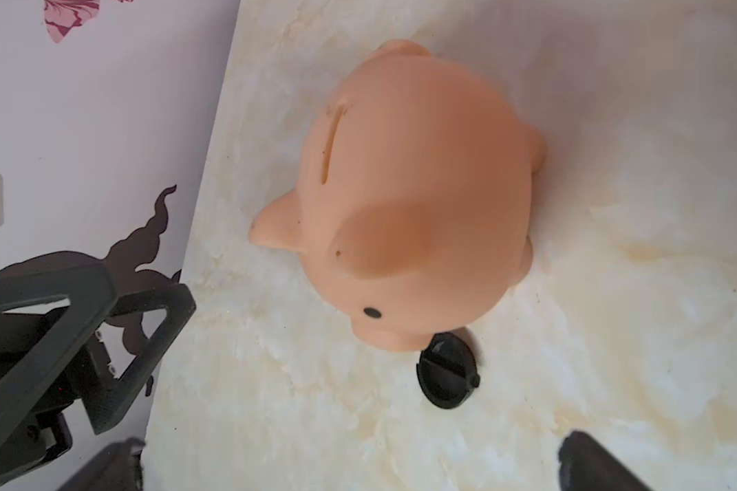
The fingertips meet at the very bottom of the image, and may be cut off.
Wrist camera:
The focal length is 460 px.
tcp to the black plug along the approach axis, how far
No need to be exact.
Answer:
5 inches
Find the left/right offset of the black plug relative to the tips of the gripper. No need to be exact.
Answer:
2 inches to the right
